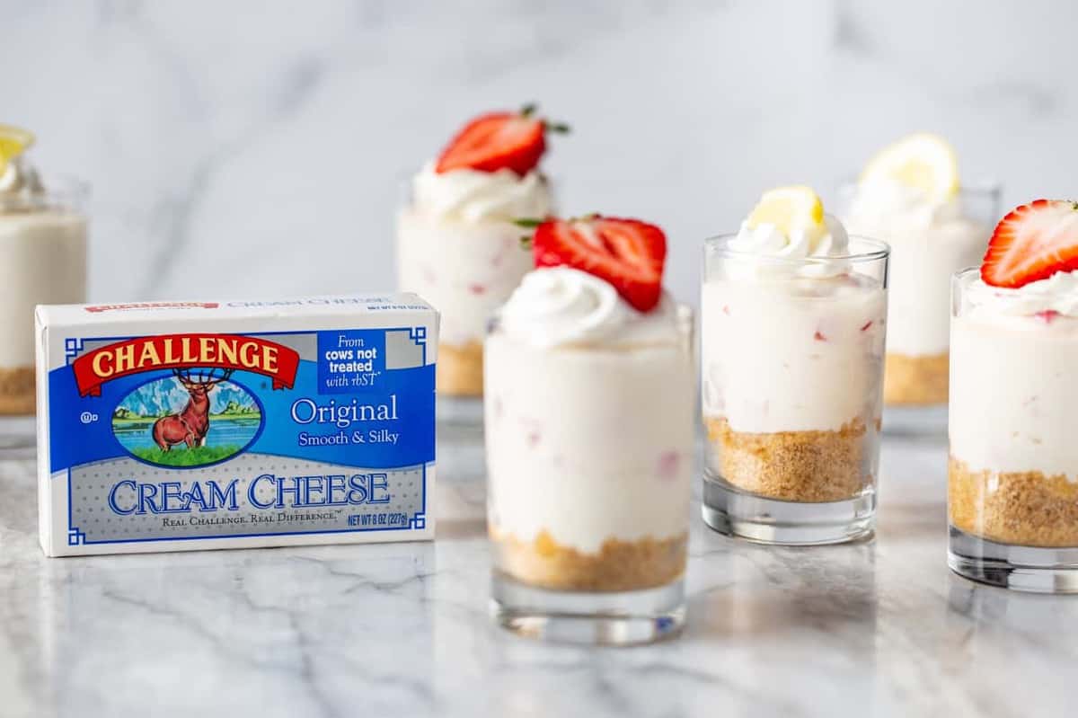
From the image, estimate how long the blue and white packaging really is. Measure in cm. about 12.1 centimeters
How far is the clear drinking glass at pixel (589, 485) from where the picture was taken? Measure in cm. about 67.6 centimeters
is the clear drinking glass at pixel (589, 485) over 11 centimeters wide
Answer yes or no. no
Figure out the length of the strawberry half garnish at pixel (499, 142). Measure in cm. about 4.9 centimeters
